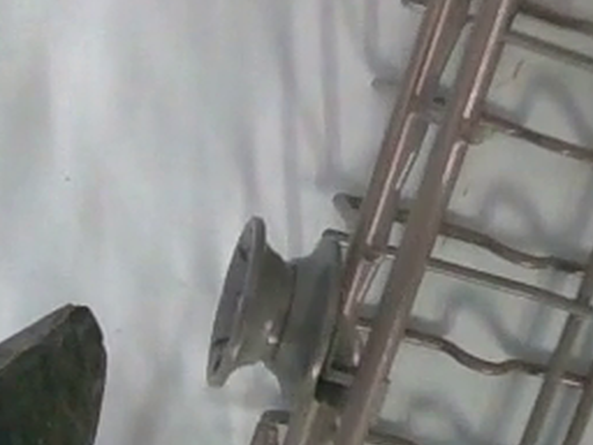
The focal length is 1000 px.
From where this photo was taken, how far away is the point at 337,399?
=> Looks like 0.256 m.
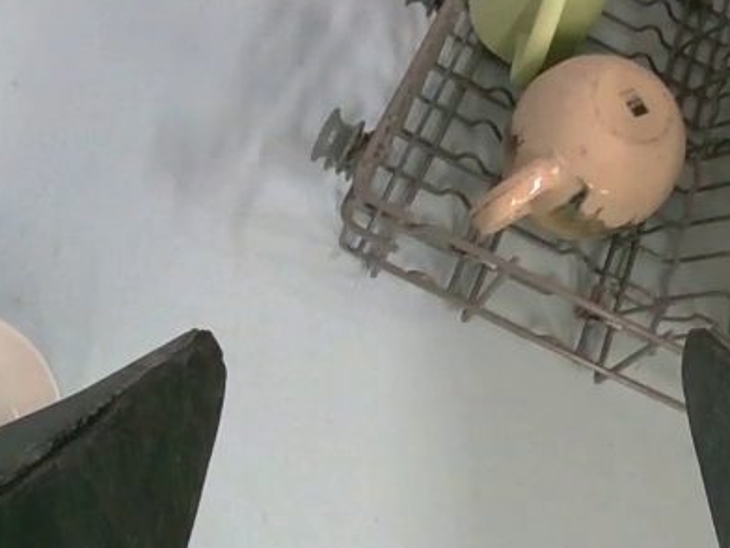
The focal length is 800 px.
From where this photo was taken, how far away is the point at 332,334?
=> Looks like 0.446 m.
